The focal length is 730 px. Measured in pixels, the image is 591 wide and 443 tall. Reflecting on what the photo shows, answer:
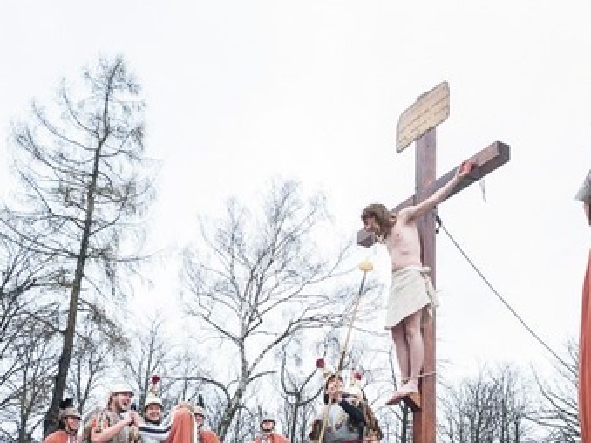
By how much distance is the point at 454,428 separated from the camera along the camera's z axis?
48632 mm

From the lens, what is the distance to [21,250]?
65.9 feet

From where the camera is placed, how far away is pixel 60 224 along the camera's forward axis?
794 inches

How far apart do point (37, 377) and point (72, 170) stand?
33.3 ft

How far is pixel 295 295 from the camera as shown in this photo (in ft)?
81.8

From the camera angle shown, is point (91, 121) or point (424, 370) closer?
point (424, 370)

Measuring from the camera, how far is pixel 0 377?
2623cm

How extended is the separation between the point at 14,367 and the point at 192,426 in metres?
20.9

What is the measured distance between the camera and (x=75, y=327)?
1971 centimetres

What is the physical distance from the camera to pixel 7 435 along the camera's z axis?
28.1 meters

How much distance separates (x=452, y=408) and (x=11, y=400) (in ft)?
102

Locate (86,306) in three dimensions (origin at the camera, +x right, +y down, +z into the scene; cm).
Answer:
(-524, 220, 1944)

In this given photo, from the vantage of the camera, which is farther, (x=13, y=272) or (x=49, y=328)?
(x=13, y=272)

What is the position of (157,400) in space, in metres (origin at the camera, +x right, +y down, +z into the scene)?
(-1.70, 2.25, 9.35)

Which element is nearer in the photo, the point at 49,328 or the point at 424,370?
the point at 424,370

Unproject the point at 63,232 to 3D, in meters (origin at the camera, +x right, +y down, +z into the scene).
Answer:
(-5.96, 0.36, 20.22)

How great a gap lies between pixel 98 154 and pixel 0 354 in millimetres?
8238

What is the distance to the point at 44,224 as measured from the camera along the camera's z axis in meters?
20.1

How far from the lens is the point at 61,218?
65.9 feet

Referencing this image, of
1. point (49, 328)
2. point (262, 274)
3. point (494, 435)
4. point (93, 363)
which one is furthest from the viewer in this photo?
point (494, 435)

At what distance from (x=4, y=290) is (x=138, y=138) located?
7206 mm

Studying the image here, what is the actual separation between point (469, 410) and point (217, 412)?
1817 cm

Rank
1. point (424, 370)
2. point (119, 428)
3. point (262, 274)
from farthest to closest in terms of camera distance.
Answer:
point (262, 274), point (119, 428), point (424, 370)
